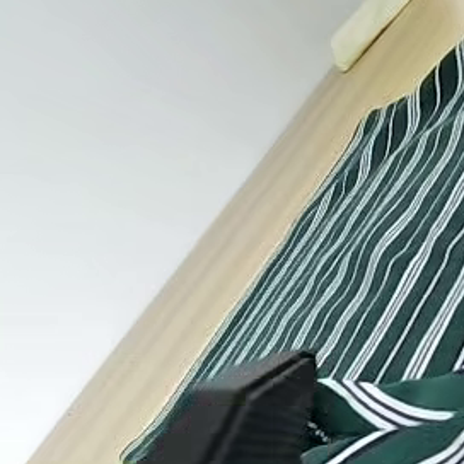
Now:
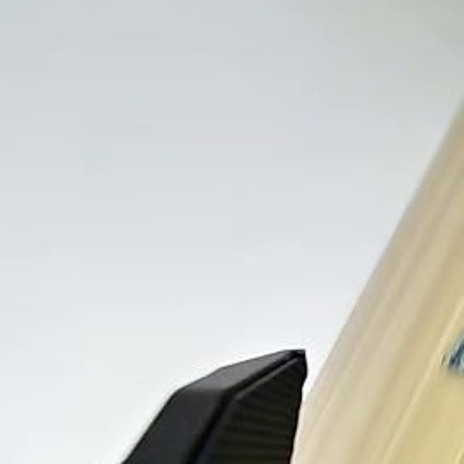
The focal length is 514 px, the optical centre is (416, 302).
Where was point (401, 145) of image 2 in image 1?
[181, 155]
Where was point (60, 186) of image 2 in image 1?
out of view
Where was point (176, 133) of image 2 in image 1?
out of view
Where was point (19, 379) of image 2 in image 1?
out of view
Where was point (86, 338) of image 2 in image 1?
out of view
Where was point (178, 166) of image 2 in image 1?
out of view
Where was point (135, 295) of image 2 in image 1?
out of view
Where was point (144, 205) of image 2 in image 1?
out of view
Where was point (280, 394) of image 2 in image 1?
on the gripper
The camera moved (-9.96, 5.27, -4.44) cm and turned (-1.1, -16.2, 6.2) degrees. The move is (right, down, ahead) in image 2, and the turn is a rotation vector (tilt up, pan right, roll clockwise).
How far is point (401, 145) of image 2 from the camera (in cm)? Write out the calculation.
In image 1: (181, 155)
Lens distortion: small
Corrected for the turn = (181, 155) rotated by (1.1, 16.2, -6.2) degrees = (326, 174)
Disparity in x = 326 - 401 = -75 px
Pixels from centre = 326 - 416 = -90 px
Depth = (focal length * move right - pixels from centre * move ahead) / disparity = (514 * (-9.96) - (-90) * (-4.44)) / (-75) = (-5119.44 - 399.6) / (-75) = -5519.04 / (-75) = 73.6 cm
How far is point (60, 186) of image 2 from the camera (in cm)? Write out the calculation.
In image 1: out of view, so can't triangulate
Depth by eye ~ 58.9 cm
